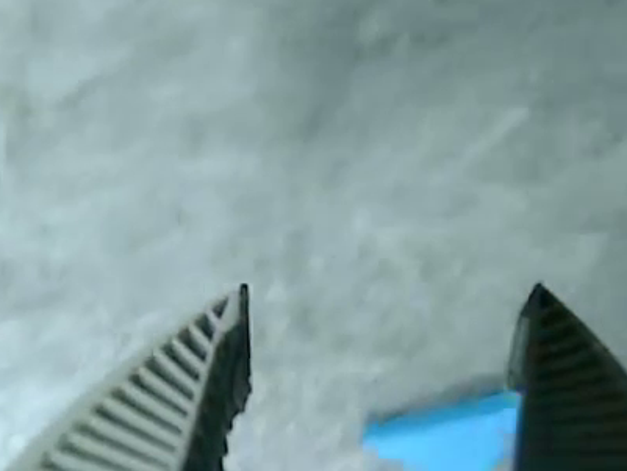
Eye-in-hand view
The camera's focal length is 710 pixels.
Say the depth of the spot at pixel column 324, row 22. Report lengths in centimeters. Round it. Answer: Approx. 14 centimeters.
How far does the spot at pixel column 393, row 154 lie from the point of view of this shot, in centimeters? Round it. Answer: Approx. 15 centimeters.
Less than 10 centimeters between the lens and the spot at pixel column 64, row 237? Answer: No.
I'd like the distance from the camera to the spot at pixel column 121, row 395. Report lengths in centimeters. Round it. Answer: Approx. 10 centimeters.
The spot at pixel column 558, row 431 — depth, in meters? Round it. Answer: Approx. 0.09 meters.
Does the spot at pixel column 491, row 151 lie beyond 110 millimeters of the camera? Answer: Yes.
